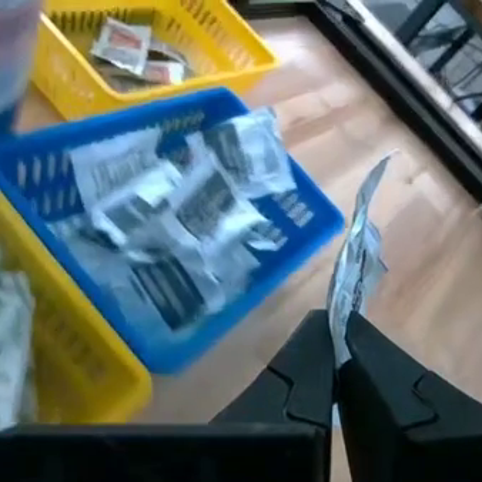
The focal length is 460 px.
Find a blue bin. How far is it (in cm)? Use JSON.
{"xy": [258, 271], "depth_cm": 23.7}
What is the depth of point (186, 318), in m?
0.210
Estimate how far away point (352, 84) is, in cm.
51.4
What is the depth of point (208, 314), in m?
0.213
